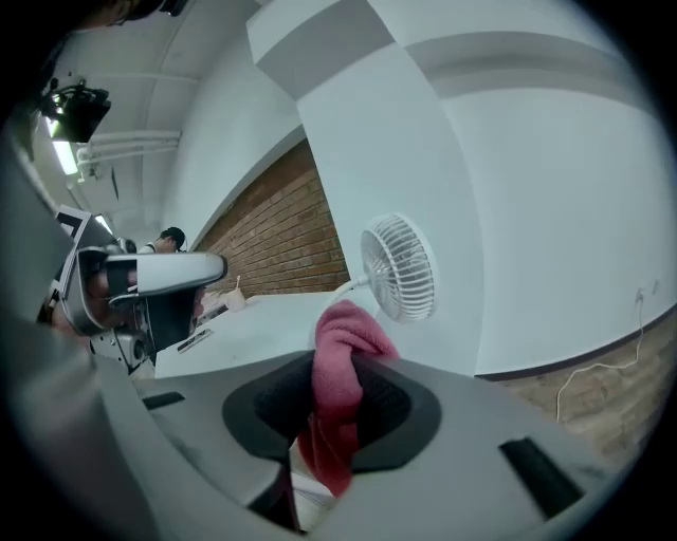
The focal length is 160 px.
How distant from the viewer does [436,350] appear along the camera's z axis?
0.461m

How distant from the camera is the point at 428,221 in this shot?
36.6cm

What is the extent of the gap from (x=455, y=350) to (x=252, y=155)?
3.926ft

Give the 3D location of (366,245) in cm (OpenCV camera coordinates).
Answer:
(3.7, -3.0, 19.3)

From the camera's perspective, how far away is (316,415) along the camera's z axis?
3.23 inches

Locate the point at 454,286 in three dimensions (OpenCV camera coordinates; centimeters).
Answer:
(32.4, 4.6, 38.0)

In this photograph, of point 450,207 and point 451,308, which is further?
point 451,308

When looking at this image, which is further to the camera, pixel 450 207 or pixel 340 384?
pixel 450 207

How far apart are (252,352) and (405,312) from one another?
354mm

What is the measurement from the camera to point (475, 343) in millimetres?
386

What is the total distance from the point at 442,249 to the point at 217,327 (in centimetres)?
83.3

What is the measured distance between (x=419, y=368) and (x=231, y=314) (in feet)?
2.651

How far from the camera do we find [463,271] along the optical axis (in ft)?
1.165

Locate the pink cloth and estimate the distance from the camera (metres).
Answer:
[344, 333], 0.099 metres

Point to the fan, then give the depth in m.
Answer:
(401,267), 0.151 m

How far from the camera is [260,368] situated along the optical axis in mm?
69

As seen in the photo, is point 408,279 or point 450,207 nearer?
point 408,279

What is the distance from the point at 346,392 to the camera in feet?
0.263

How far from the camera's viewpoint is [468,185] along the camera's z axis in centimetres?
28.9
